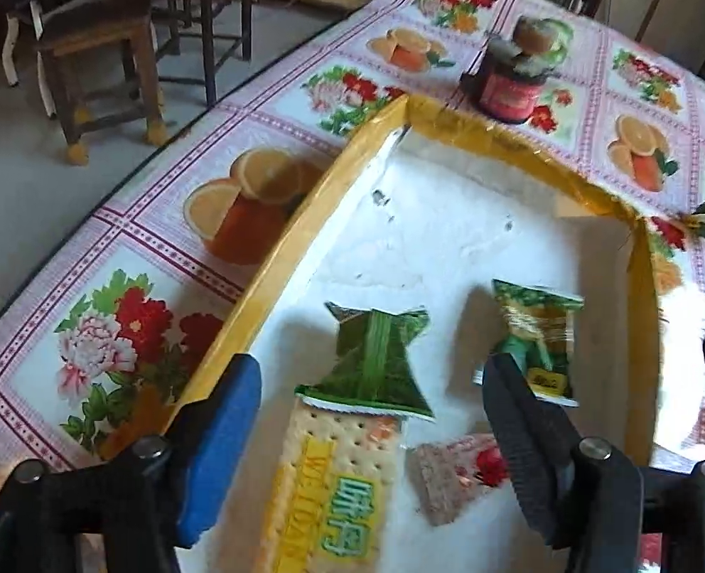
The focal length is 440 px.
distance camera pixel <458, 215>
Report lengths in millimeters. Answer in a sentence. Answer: The estimated depth of pixel <458, 215> from the camera is 259 millimeters.
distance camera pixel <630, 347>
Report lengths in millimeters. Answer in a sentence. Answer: The estimated depth of pixel <630, 347> from the camera is 205 millimeters.
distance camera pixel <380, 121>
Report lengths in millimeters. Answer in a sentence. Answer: The estimated depth of pixel <380, 121> from the camera is 229 millimeters.
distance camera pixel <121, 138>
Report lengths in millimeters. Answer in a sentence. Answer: The estimated depth of pixel <121, 138> from the camera is 1280 millimeters.
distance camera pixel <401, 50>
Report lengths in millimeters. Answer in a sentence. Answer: The estimated depth of pixel <401, 50> from the camera is 364 millimeters.
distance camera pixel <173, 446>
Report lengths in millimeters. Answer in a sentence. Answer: The estimated depth of pixel <173, 446> from the camera is 78 millimeters.
